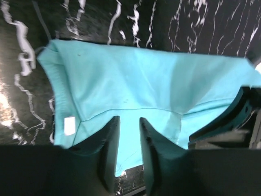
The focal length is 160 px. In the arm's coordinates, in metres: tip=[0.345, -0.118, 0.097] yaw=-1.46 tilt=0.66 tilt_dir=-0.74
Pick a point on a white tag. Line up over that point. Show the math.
White tag: at (70, 125)
Spot straight below the gripper: (99, 90)
Gap right in the picture ≈ -0.043 m
Gap up in the picture ≈ -0.042 m
Picture right, in the arm's axes = (cos(yaw), sin(yaw)) = (cos(-1.46), sin(-1.46)) = (0.111, -0.994)
Picture up, in the arm's axes = (-sin(yaw), cos(yaw)) = (0.994, 0.111)
Move = gap right · picture right + gap up · picture up = -0.043 · (0.111, -0.994) + (-0.042) · (0.994, 0.111) = (-0.047, 0.038) m
Goal = tip + move = (0.345, -0.118) + (-0.047, 0.038) = (0.298, -0.080) m
Length of the move = √((-0.047)² + 0.038²) = 0.060 m
Lined up before moving (within 0.02 m)? 0.060 ≥ 0.02, so no
